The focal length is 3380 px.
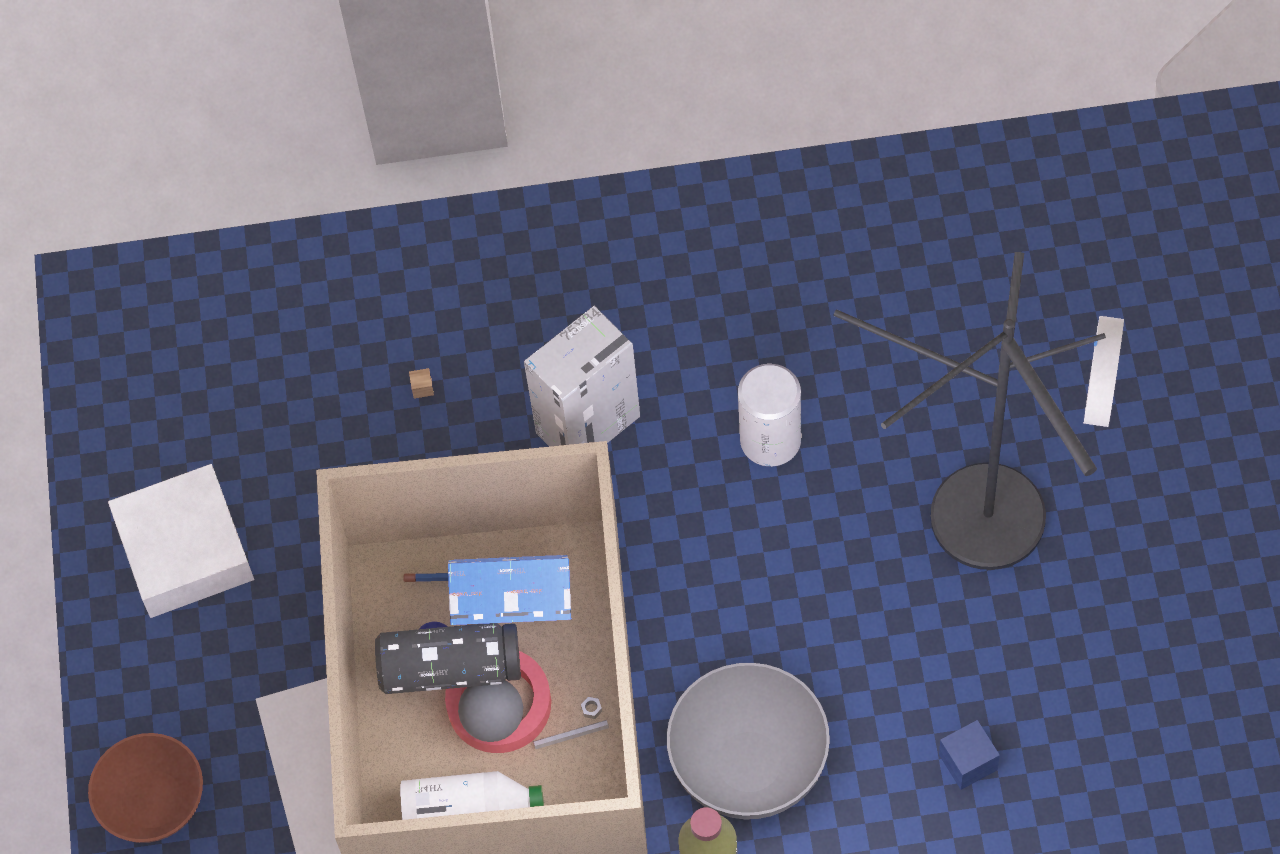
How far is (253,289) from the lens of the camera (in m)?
3.76

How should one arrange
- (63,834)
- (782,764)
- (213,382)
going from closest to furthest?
1. (782,764)
2. (213,382)
3. (63,834)

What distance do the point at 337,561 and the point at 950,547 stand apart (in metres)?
0.65

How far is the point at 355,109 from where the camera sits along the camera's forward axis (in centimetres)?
496.3

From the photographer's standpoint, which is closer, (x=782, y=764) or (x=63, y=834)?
(x=782, y=764)

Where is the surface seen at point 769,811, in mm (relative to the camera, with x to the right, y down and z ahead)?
(130, 386, 3389)

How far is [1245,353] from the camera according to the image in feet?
12.05

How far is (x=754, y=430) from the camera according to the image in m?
3.56

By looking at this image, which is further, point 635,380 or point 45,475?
point 45,475

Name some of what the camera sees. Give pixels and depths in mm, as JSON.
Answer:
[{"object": "block", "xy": [421, 383], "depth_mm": 3677}, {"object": "bowl", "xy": [145, 787], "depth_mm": 3505}]

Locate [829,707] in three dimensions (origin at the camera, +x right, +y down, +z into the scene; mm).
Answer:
(197, 292, 3513)

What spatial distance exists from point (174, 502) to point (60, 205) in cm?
142.0

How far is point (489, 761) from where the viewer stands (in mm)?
3500

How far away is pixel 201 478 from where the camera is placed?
3609mm

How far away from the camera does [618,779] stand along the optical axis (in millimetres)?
3485

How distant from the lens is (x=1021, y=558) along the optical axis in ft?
11.70

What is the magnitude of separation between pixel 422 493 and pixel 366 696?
0.730 feet

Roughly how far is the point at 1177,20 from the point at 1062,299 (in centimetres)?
137.3
